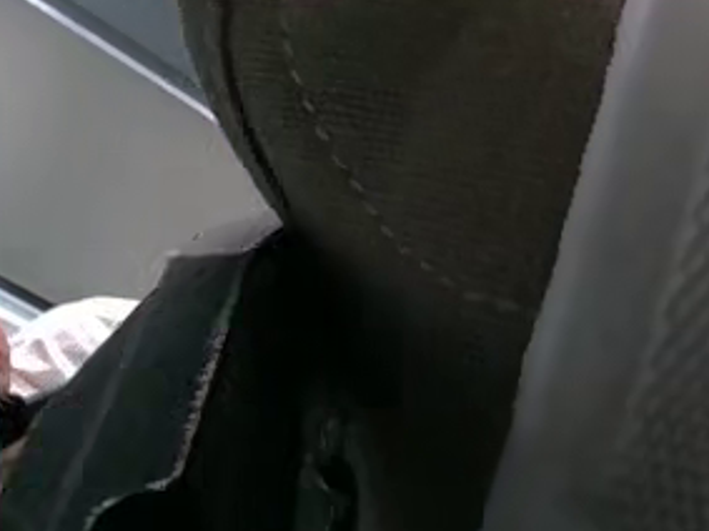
what is distance of point x=404, y=414 to the camera
Report lengths in centimetres. Round it. Return JSON. -> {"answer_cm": 9}
what is distance of point x=707, y=123 to the camera
Report lengths in centimetres. Round it. Return JSON. -> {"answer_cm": 6}
what is distance of point x=489, y=181 to the camera
Report lengths in centimetres. Round it. Return JSON. -> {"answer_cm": 8}
what is distance of point x=532, y=31 to the camera
Report lengths in centimetres. Round it. Return JSON. -> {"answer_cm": 8}
what is distance of point x=574, y=412 to the camera
Report lengths in centimetres. Round it. Return JSON. -> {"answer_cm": 6}
what is distance of point x=186, y=339 to the camera
Report lengths in centimetres. Round it. Return JSON. -> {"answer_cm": 7}
